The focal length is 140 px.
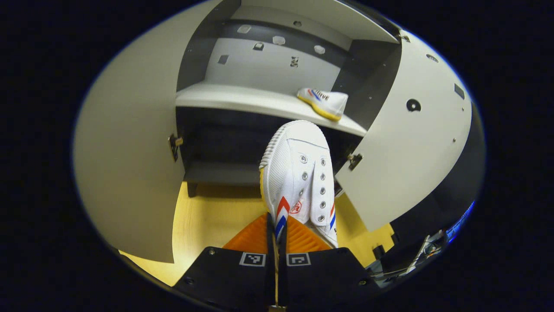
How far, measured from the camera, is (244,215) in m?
0.361

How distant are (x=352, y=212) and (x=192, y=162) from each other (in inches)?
25.03

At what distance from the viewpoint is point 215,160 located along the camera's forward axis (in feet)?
1.160

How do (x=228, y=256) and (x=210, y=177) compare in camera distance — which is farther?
(x=210, y=177)

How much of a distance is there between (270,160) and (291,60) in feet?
1.526

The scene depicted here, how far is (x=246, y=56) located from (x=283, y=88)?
0.196 meters

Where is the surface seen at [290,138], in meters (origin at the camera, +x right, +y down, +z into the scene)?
(0.015, -0.023, 0.143)

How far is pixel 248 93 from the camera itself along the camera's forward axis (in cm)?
31.1

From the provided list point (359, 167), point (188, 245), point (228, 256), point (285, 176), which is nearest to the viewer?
point (228, 256)

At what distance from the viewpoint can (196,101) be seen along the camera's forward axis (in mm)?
200

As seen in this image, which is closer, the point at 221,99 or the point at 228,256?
the point at 228,256

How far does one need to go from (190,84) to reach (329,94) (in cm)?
35.0

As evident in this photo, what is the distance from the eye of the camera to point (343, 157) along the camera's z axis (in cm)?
40.5

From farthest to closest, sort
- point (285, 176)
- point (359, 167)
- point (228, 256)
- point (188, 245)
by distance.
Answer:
point (359, 167), point (188, 245), point (285, 176), point (228, 256)

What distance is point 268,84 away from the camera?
0.433 meters

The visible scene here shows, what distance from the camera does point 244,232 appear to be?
0.317 feet

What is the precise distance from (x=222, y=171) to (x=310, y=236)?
0.958ft

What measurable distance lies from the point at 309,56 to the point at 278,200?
53.8 cm

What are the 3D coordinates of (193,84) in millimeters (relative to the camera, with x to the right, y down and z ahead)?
(-231, -231, 279)

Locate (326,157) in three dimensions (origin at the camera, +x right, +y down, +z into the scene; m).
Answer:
(0.060, 0.000, 0.158)

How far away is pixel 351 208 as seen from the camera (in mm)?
513

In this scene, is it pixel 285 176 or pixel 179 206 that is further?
pixel 179 206

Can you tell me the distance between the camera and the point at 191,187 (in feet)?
1.108
